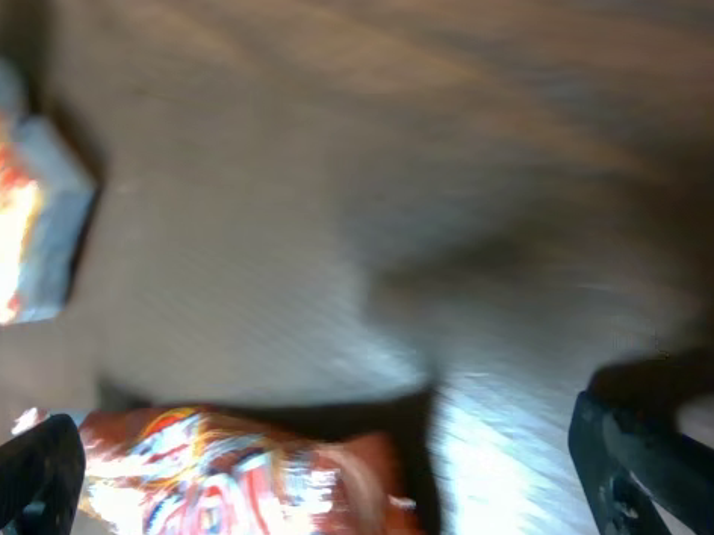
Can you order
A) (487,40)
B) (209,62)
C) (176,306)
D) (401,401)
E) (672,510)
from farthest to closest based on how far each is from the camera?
(176,306), (209,62), (401,401), (487,40), (672,510)

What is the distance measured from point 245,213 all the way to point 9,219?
0.108 m

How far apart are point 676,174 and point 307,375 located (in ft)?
0.319

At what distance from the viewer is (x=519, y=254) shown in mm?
104

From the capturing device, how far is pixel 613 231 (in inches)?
3.73

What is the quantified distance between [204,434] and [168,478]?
0.021 metres

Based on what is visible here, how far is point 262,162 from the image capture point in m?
0.140

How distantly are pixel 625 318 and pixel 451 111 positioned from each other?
5.4cm

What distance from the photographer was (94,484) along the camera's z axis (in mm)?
169

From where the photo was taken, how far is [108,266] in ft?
0.629

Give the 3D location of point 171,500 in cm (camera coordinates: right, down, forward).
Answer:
(-5.8, 7.3, 14.8)

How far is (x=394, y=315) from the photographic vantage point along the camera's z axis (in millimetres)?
122

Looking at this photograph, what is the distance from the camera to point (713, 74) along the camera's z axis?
85 mm

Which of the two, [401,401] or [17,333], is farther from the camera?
[17,333]

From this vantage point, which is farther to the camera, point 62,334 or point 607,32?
point 62,334

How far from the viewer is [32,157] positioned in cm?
17.7

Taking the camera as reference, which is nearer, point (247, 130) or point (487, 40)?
point (487, 40)

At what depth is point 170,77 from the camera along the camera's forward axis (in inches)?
6.26

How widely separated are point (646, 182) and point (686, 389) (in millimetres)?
37

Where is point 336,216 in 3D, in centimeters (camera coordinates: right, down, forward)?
(-0.6, -1.3, 12.8)

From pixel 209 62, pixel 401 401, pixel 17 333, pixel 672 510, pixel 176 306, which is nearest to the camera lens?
pixel 672 510

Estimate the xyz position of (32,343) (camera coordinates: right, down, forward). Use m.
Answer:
(-0.169, 0.040, 0.241)

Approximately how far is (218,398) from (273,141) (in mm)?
86
